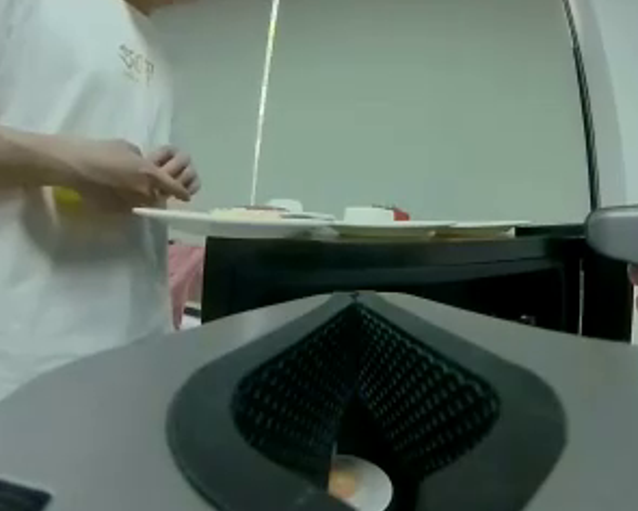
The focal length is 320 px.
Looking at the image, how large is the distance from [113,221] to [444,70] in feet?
5.08

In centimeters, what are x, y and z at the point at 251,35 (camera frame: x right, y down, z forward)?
(-43.3, -125.5, 161.5)

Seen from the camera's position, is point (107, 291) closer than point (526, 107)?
Yes

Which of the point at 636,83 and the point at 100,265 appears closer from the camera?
the point at 100,265

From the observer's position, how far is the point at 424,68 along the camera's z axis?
1.37 meters

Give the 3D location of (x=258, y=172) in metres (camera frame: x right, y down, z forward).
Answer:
(-0.329, -0.428, 1.700)

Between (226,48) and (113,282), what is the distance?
1789 millimetres

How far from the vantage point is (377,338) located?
106mm

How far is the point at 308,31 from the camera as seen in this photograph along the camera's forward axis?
151.3 centimetres

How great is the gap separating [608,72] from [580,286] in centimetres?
144.4

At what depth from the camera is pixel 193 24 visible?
173.1 centimetres

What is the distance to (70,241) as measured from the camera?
374 mm

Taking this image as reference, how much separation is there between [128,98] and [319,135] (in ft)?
4.17

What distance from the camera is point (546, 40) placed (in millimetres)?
1164

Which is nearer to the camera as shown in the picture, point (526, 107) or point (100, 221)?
point (100, 221)

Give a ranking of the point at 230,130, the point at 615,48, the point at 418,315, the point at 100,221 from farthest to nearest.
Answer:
the point at 230,130
the point at 615,48
the point at 100,221
the point at 418,315

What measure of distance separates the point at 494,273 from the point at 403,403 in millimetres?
219

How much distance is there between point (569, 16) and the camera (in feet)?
3.57

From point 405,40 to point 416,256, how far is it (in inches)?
63.12

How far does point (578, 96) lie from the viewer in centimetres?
117.7

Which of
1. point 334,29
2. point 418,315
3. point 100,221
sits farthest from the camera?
point 334,29

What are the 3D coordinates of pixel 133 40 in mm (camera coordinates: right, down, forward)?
(-289, -293, 381)

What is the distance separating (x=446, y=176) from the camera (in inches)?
56.39
